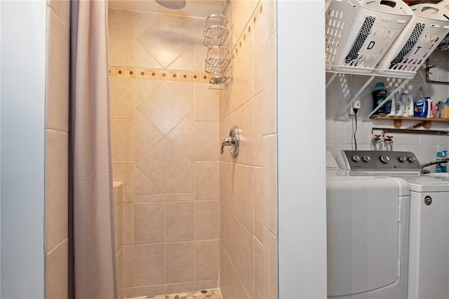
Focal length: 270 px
1. Length of the white bottle @ (392,107)? Answer in meters.
Judging from the image, the white bottle @ (392,107) is about 0.18 metres long.
2. Edge to edge, how wide is the plastic bottle on shelf @ (379,99)? Answer in meters.
The physical width of the plastic bottle on shelf @ (379,99) comes out to 0.15 metres.
3. Edge to edge, how wide is the hanging shower caddy? Answer in meters.
Edge to edge, the hanging shower caddy spans 0.17 metres.
